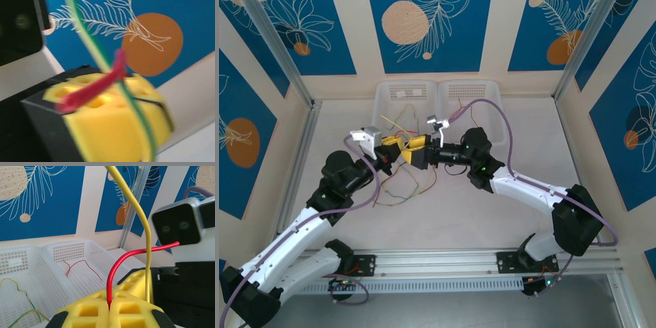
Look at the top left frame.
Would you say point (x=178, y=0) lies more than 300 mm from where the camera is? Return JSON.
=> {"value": true}
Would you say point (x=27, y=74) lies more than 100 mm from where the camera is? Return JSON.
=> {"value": true}
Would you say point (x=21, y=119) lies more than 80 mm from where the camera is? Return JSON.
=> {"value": true}
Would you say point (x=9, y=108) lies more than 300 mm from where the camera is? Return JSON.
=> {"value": false}
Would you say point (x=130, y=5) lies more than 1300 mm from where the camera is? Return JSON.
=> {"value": false}
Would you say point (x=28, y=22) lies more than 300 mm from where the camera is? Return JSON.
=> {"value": false}
